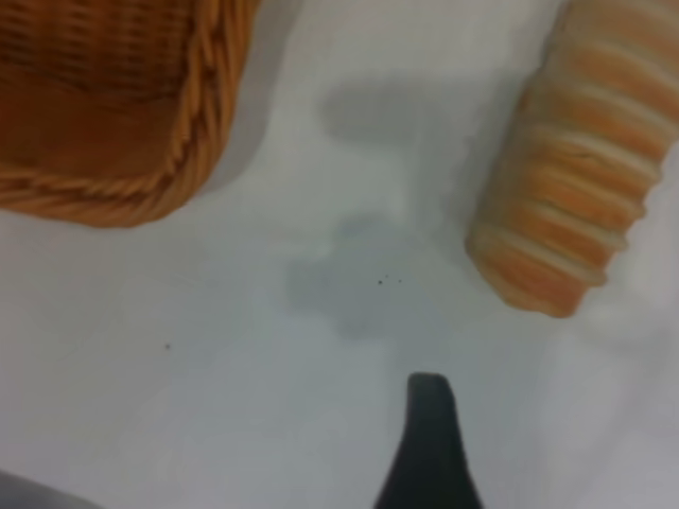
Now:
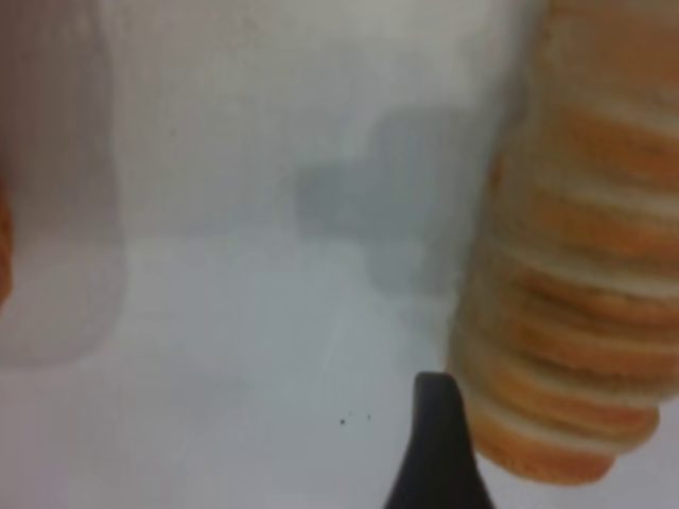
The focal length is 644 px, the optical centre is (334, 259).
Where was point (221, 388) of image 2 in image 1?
[296, 246]
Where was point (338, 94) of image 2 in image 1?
[432, 42]
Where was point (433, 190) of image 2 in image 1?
[478, 119]
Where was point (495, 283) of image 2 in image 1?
[521, 162]
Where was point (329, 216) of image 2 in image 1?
[407, 124]
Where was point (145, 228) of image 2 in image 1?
[281, 108]
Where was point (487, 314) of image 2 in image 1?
[512, 183]
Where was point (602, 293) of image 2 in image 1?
[590, 161]
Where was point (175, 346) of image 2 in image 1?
[273, 204]
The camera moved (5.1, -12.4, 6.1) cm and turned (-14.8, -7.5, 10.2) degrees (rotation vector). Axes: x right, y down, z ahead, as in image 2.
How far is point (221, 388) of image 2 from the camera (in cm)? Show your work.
In image 1: (296, 246)
Lens distortion: small
With the camera's turn undone = (296, 246) rotated by (14.8, 7.5, -10.2) degrees = (364, 75)
Disparity in y = 75 − 388 = -313 px
Pixels from centre = 75 − 259 = -184 px
Depth = (focal length × move down − pixels from centre × move ahead) / disparity = (644 × (-12.4) − (-184) × 6.1) / (-313) = (-7985.6 − (-1122.4)) / (-313) = -6863.2 / (-313) = 21.9 cm
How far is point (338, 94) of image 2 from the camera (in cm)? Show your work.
In image 1: (432, 42)
Lens distortion: small
With the camera's turn undone = (432, 42) rotated by (14.8, 7.5, -10.2) degrees = (477, -201)
Disparity in y = -201 − 94 = -295 px
Pixels from centre = -201 − 259 = -460 px
Depth = (focal length × move down − pixels from centre × move ahead) / disparity = (644 × (-12.4) − (-460) × 6.1) / (-295) = (-7985.6 − (-2806)) / (-295) = -5179.6 / (-295) = 17.6 cm
